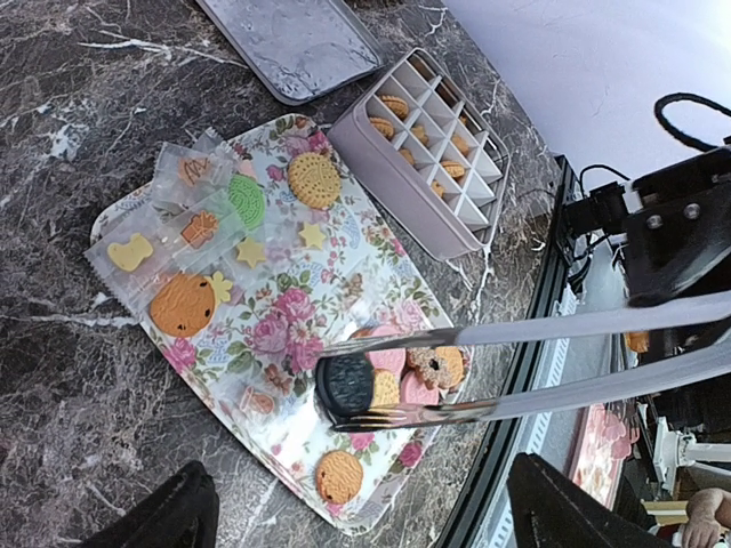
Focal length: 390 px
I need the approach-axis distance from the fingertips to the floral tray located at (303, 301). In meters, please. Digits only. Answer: 0.195
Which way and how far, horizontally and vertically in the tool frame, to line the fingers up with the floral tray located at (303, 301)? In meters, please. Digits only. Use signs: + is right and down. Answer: -0.043, 0.049
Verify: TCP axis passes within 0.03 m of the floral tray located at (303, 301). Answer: no
